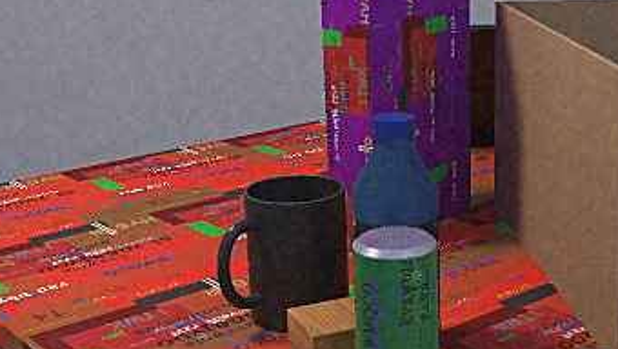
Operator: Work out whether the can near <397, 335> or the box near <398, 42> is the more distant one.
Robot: The box is further.
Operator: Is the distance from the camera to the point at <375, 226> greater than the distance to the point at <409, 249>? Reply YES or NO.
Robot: YES.
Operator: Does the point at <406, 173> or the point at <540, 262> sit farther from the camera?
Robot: The point at <540, 262> is further.
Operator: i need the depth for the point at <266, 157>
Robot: Estimated at 1.409 m.
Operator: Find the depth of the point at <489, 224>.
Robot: That's 1.116 m.
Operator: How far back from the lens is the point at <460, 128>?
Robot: Approximately 1.140 m.
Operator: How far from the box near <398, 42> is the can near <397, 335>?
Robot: Roughly 0.413 m in a straight line.
